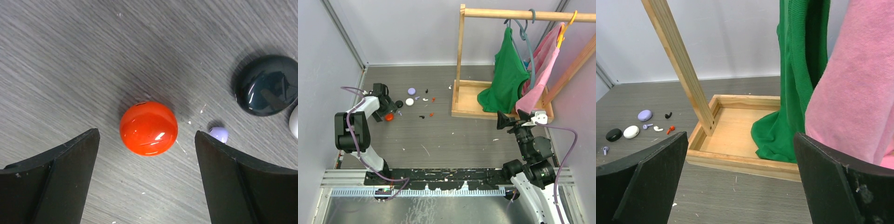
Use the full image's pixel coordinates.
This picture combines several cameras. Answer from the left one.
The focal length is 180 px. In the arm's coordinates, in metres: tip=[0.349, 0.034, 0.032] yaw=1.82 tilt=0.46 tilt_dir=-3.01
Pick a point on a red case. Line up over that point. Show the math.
Red case: at (149, 128)
Going straight down, the gripper lands at: (146, 133)
Offset right in the picture ≈ 0.003 m
Offset up in the picture ≈ 0.007 m
Picture right, in the arm's axes = (cos(yaw), sin(yaw)) = (cos(1.82), sin(1.82)) = (-0.247, 0.969)
Picture up, in the arm's axes = (-sin(yaw), cos(yaw)) = (-0.969, -0.247)
Move = offset right * picture right + offset up * picture up = 0.003 * (-0.247, 0.969) + 0.007 * (-0.969, -0.247) = (-0.008, 0.001) m
Goal = tip + move = (0.349, 0.034) + (-0.008, 0.001) = (0.341, 0.035) m
Length of the move = sqrt((-0.008)^2 + 0.001^2) = 0.008 m
Lined up before moving (within 0.02 m)? 0.008 < 0.02, so yes
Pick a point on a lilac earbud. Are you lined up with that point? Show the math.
Lilac earbud: at (219, 134)
Going straight down, the gripper lands at: (146, 133)
Offset right in the picture ≈ 0.064 m
Offset up in the picture ≈ -0.006 m
Picture right, in the arm's axes = (cos(yaw), sin(yaw)) = (cos(1.82), sin(1.82)) = (-0.247, 0.969)
Picture up, in the arm's axes = (-sin(yaw), cos(yaw)) = (-0.969, -0.247)
Move = offset right * picture right + offset up * picture up = 0.064 * (-0.247, 0.969) + (-0.006) * (-0.969, -0.247) = (-0.010, 0.063) m
Goal = tip + move = (0.349, 0.034) + (-0.010, 0.063) = (0.339, 0.097) m
Length of the move = sqrt((-0.010)^2 + 0.063^2) = 0.064 m
Lined up (within 0.02 m)? 0.064 >= 0.02, so no
